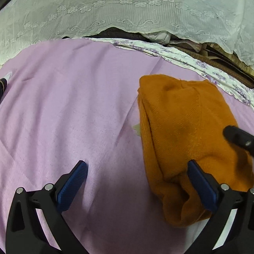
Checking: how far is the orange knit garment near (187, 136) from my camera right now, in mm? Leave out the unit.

110

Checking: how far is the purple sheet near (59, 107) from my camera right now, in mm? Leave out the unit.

151

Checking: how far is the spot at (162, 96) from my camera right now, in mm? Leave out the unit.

124

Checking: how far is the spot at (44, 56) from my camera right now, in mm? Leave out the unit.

235

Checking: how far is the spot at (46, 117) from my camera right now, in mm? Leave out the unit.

138

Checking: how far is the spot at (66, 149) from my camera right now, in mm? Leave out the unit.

120

